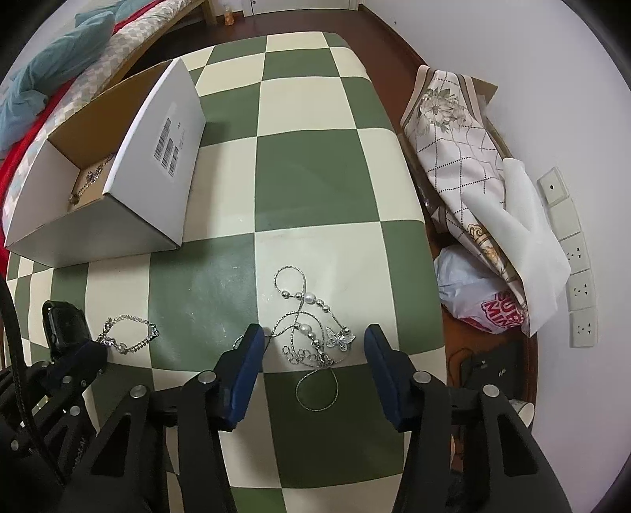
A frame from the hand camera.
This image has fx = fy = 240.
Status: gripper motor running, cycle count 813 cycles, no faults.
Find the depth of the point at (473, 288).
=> It's about 0.450 m away.
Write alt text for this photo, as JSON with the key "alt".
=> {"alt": "Gripper fingers near tangled silver-colored jewelry on a checkered table, with an open box nearby"}
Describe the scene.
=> A table with a green and cream checkered cover holds an open box and some silver-colored jewelry, with dark gripper fingers reaching in from the bottom. A bed with blue pillows is at the upper left. On the right, cloth and bags sit beside a pale wall with a row of white switches or sockets.
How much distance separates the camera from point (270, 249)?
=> Its depth is about 0.138 m.
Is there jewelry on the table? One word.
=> Yes
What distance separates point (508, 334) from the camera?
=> Somewhere near 0.527 m.
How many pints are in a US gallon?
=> Eight pints
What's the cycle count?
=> The cycle count is 813 cycles.
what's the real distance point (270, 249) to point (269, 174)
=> Looks like 0.053 m.
